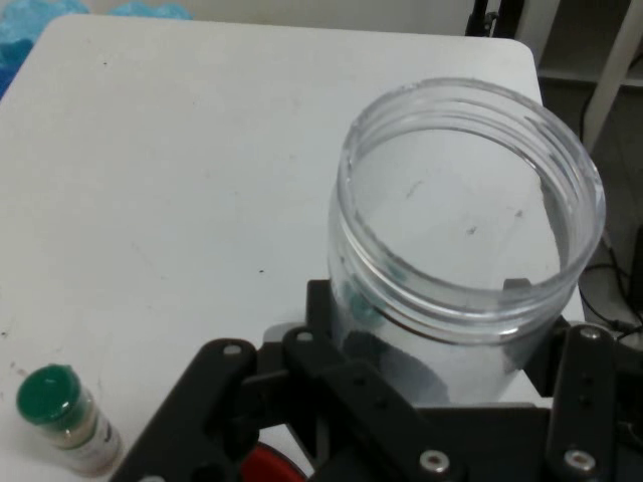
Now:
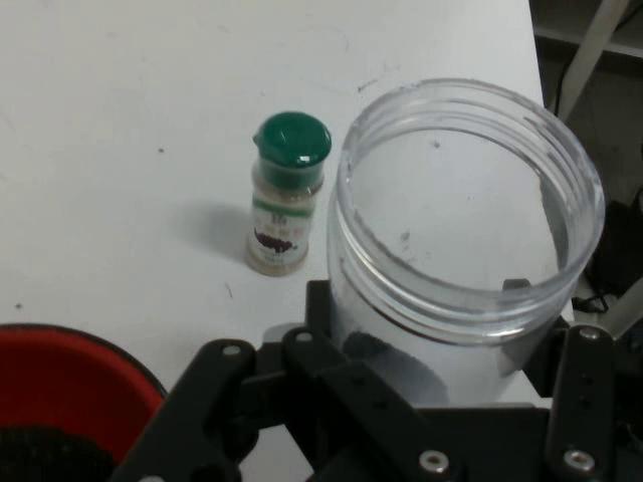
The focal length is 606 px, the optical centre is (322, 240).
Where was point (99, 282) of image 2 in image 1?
hidden
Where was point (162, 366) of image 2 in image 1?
[287, 444]
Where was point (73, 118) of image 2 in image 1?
[192, 249]
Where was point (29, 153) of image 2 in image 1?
[164, 281]
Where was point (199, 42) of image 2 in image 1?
[275, 169]
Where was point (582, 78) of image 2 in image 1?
[602, 113]
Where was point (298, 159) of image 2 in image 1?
hidden
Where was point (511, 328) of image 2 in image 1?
moved
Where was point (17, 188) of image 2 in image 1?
[161, 311]
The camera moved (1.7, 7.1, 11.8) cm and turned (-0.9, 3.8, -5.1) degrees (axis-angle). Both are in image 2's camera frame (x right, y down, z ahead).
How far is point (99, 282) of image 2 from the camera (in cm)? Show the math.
Match in image 1: hidden, so can't triangulate
Estimated depth: about 35.1 cm
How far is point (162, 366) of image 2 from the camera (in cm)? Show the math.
Match in image 1: (287, 444)
Lens distortion: small
Without the rotation = (287, 444) rotated by (0.9, -3.8, 5.1) degrees = (229, 429)
Parallax in x = 229 - 162 = 67 px
Pixels from centre = 229 - 322 = -93 px
Depth = (focal length * move right - pixels from centre * move ahead) / parallax = (606 * 1.7 - (-93) * 11.8) / 67 = (1030.2 - (-1097.4)) / 67 = 2127.6 / 67 = 31.8 cm
